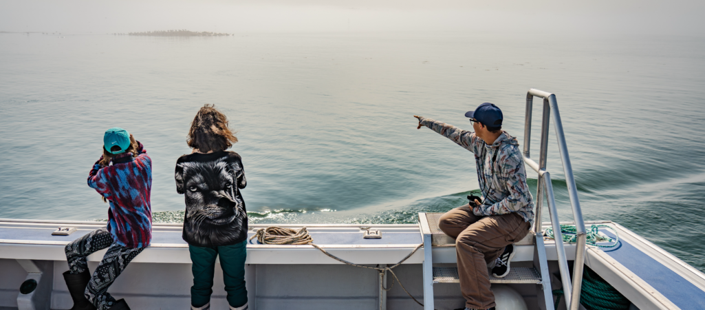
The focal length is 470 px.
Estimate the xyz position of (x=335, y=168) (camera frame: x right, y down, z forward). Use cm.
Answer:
(-42, 34, 1185)

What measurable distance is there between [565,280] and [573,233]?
85 cm

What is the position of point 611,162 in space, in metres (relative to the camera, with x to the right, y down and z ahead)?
(6.78, 0.19, 12.29)

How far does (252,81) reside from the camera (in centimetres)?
2898

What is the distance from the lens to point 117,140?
2625 mm

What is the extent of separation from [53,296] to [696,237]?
9.22m

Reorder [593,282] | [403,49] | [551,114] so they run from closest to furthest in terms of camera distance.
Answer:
[551,114] < [593,282] < [403,49]

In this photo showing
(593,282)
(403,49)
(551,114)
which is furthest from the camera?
(403,49)

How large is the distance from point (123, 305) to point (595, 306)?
293 cm

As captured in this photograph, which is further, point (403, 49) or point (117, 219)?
point (403, 49)

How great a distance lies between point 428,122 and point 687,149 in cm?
1524

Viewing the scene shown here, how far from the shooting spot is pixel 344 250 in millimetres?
2955

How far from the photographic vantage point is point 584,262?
2.98 metres

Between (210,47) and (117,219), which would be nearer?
(117,219)

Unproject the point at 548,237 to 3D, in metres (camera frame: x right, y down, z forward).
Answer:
(1.31, 0.55, 3.13)

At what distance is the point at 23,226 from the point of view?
342 centimetres

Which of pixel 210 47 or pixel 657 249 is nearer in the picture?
pixel 657 249

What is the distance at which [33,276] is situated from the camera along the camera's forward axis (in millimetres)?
3199

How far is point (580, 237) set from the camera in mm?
2193

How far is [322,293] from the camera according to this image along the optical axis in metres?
3.29

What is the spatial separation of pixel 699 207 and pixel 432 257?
8880 millimetres

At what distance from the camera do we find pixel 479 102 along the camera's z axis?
2153cm

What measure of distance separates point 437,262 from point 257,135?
12.8 m
